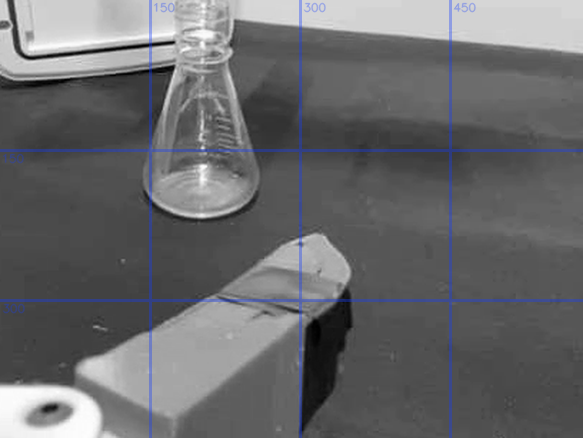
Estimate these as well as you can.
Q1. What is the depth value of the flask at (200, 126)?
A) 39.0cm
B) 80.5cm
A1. A

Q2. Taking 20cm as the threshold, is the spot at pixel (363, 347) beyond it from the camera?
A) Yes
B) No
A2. A

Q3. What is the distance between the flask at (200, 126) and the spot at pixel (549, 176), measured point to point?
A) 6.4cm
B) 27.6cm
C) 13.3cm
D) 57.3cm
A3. B

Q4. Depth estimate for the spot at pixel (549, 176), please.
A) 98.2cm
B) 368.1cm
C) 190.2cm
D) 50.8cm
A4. D

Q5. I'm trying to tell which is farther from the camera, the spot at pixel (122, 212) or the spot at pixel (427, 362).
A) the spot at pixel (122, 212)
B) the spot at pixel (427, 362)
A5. A

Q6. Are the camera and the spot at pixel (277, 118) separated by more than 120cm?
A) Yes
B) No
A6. B

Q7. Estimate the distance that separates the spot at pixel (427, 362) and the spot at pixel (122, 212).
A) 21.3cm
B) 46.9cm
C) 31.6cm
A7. A

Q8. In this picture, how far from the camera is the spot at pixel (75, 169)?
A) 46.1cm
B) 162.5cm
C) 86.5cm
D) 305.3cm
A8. A

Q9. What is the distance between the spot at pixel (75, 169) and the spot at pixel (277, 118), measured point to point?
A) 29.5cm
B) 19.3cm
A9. B

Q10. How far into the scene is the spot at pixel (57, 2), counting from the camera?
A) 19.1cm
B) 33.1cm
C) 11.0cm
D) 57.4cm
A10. D

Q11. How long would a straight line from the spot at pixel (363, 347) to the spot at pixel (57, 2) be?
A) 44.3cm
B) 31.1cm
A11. A

